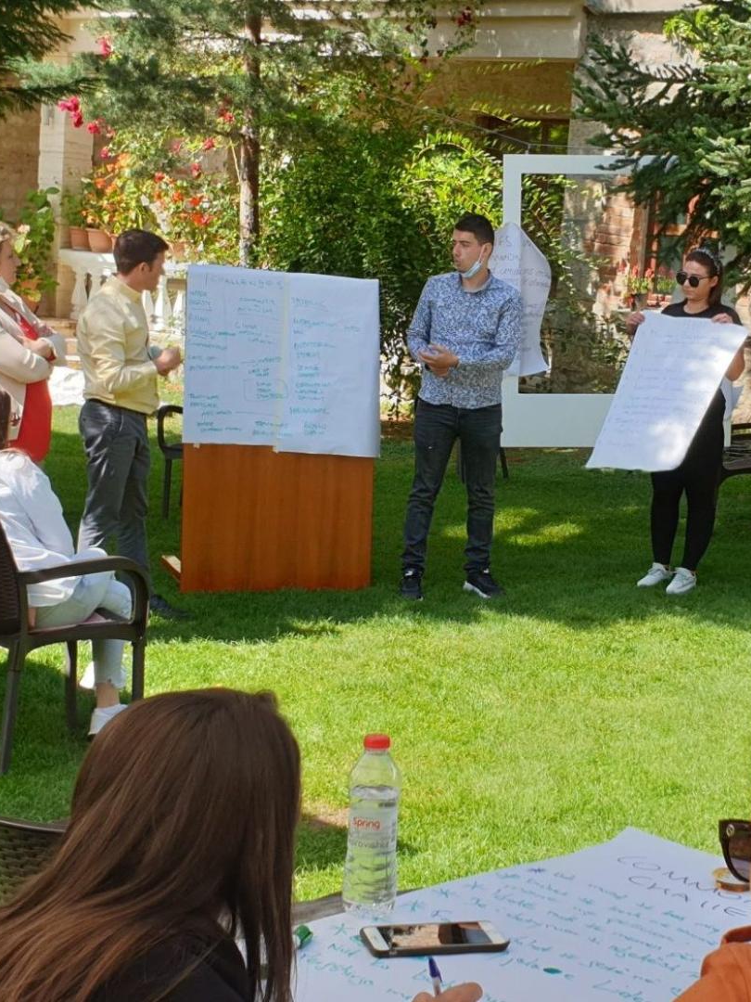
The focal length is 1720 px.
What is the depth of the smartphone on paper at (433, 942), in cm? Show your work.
Endpoints: (362, 942), (502, 935)
True span ~ 20.9 cm
Span in pixels = sqrt((502 - 362)**2 + (942 - 935)**2) = 140 px
Depth = focal length * true span / span in pixels = 1720 * 20.9 / 140 = 256.8 cm
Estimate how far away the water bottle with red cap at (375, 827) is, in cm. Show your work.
Endpoints: (379, 733), (367, 919)
True span ~ 31.0 cm
Span in pixels = sqrt((379 - 367)**2 + (919 - 733)**2) = 186 px
Depth = focal length * true span / span in pixels = 1720 * 31.0 / 186 = 286.7 cm
